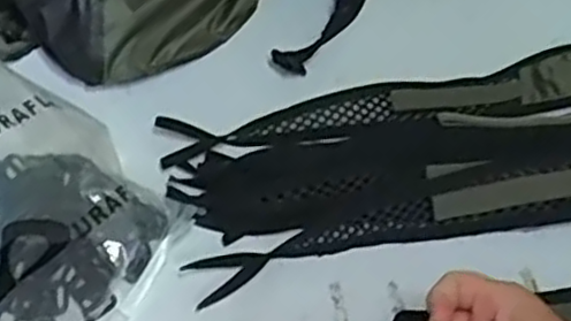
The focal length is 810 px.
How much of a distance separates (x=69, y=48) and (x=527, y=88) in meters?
0.40

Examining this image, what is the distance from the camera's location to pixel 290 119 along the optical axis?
698mm

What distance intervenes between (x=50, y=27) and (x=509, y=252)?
43.1 cm

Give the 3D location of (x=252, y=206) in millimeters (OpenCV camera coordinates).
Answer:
(-26, 37, 648)

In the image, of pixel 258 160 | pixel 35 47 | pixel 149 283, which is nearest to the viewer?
pixel 149 283

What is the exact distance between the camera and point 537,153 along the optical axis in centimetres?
64.2

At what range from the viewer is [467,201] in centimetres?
63.9

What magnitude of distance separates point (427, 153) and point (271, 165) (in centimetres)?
12.8

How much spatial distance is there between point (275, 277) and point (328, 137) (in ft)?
0.45

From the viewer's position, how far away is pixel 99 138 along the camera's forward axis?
64.9cm

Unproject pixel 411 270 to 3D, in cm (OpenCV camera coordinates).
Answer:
(9.8, 8.6, 62.3)

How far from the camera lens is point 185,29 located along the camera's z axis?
744mm

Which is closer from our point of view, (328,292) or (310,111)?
(328,292)

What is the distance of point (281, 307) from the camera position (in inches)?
24.01

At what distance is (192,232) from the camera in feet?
2.13

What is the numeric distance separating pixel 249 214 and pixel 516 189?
214mm

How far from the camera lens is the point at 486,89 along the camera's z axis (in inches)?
28.39

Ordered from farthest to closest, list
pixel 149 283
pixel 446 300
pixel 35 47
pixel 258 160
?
pixel 35 47, pixel 258 160, pixel 149 283, pixel 446 300

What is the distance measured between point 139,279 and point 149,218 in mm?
48

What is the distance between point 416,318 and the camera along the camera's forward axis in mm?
540

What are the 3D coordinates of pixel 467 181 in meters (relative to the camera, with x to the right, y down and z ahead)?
(0.146, 0.017, 0.641)

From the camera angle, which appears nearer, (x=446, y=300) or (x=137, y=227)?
(x=446, y=300)

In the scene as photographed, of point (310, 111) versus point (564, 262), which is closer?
point (564, 262)
